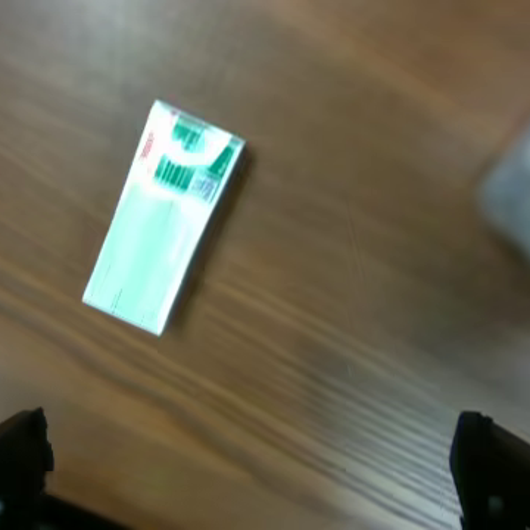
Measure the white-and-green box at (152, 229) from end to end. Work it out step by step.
Physical size ≈ 12.4 cm
Edge pixels: (114, 316), (201, 119)
Size in the image = √((201 - 114)² + (316 - 119)²) = 215 px
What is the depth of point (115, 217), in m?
0.263
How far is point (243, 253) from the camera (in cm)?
29.0
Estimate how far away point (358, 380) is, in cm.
31.2
